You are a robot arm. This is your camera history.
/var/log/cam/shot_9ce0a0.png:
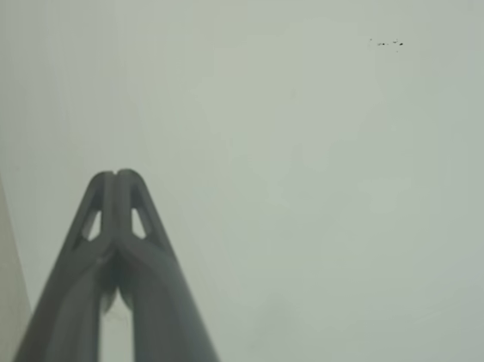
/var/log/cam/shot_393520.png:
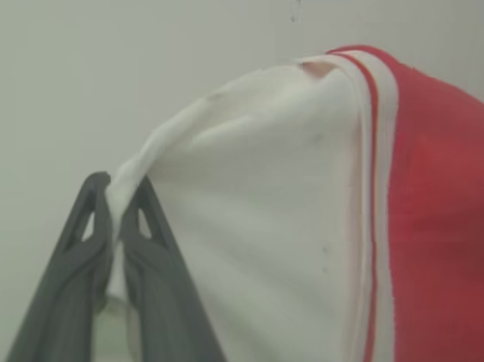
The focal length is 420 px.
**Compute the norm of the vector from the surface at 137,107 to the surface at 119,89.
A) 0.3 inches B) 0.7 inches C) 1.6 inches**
B)

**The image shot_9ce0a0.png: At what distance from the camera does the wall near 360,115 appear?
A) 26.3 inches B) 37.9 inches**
A)

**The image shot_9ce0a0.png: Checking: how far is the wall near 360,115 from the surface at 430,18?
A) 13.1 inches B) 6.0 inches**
B)

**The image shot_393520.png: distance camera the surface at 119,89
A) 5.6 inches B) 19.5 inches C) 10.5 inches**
C)

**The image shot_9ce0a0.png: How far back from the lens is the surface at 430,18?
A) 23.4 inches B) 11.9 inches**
A)

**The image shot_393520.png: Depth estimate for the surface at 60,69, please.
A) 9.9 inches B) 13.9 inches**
A)

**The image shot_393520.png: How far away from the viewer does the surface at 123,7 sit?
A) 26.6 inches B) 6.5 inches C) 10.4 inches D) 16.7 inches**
C)

